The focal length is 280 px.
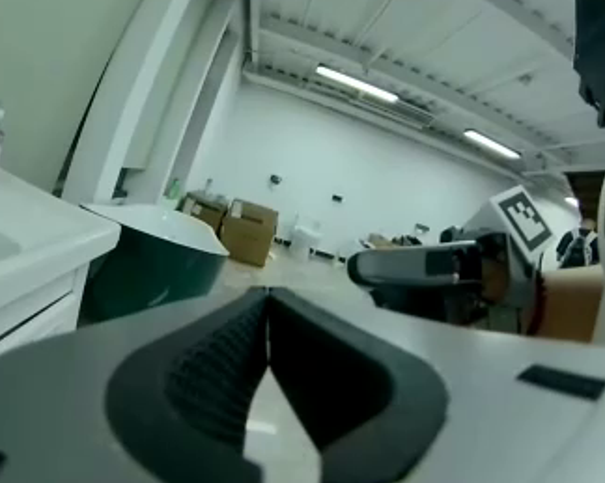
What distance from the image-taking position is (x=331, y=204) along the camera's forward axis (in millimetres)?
4411

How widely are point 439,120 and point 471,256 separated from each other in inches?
184.23

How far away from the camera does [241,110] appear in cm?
382.9

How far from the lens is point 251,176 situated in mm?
4097

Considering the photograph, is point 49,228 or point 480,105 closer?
point 49,228

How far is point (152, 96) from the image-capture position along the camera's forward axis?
1.690 m

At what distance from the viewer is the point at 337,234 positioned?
4536mm

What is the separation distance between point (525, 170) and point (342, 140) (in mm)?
3582

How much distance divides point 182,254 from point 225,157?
10.720ft

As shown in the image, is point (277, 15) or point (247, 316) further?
point (277, 15)

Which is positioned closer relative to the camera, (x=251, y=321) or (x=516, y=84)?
(x=251, y=321)

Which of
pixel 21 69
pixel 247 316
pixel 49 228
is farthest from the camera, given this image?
pixel 21 69

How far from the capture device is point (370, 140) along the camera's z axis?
14.036ft

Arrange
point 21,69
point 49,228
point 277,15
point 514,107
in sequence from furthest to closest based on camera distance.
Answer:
point 514,107 → point 277,15 → point 21,69 → point 49,228

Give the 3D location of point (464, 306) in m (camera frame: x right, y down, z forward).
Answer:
(0.135, 0.060, 0.233)

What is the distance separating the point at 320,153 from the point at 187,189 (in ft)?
6.908

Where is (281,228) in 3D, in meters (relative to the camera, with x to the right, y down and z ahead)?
(-0.330, -0.195, 4.399)

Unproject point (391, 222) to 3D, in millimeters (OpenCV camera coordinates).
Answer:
(1459, -269, 4640)

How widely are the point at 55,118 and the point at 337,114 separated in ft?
12.772

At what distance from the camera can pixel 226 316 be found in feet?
0.308

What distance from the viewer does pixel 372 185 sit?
4.449 m

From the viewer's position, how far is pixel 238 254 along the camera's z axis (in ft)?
10.238

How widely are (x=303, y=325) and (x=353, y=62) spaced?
3.627 meters
